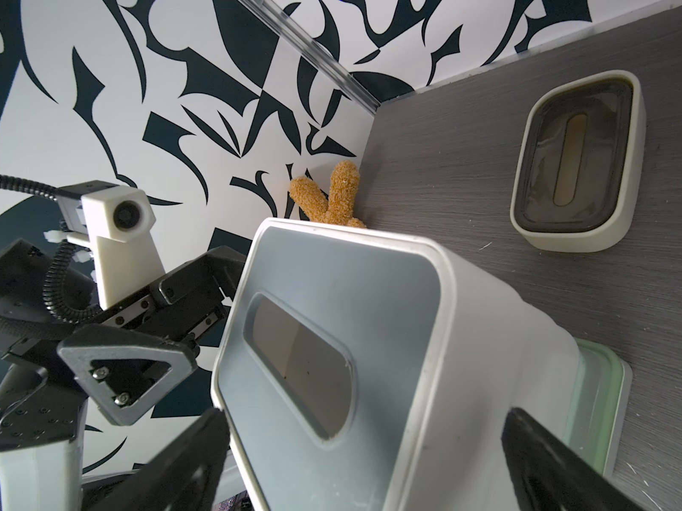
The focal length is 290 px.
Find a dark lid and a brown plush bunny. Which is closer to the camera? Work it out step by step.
Dark lid: at (573, 158), depth ≈ 35.2 cm
Brown plush bunny: at (331, 210), depth ≈ 70.1 cm
Compare the depths: 35.2 < 70.1
Closer: dark lid
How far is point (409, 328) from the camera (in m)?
0.095
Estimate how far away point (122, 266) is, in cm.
21.9
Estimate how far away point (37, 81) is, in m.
0.461
